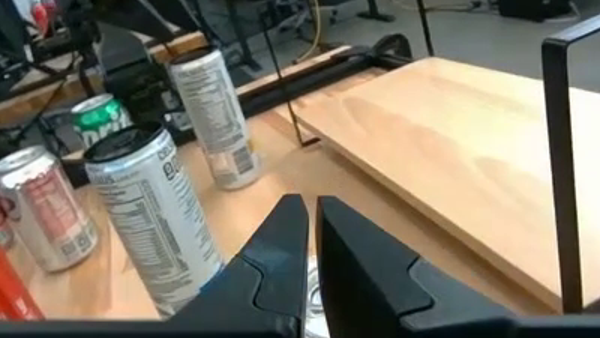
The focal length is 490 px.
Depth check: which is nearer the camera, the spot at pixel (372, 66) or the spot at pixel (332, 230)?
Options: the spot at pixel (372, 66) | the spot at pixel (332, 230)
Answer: the spot at pixel (332, 230)
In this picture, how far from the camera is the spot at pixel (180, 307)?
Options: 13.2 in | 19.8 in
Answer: 13.2 in
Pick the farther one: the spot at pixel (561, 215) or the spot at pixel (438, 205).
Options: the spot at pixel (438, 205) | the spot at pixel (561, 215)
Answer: the spot at pixel (438, 205)
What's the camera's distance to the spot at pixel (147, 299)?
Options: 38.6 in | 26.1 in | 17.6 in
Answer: 17.6 in
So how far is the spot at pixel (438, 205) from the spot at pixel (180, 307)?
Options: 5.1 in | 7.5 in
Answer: 7.5 in
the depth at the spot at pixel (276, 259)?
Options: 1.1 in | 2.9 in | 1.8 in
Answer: 2.9 in
